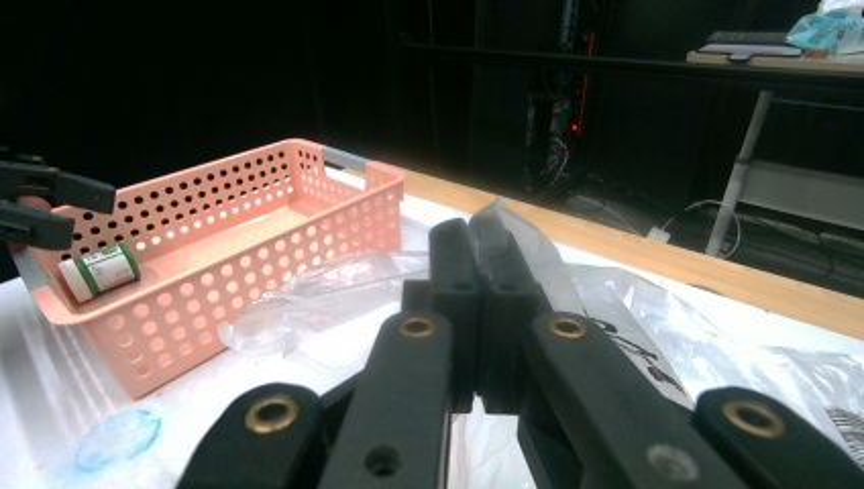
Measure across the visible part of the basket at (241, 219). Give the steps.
Physical span ≈ 29.7 cm
Edge pixels: (61, 325), (354, 157)
Span in pixels = √((354 − 61)² + (325 − 157)²) = 338 px
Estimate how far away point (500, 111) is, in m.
1.579
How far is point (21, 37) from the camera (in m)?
0.850
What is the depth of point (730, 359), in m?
0.293
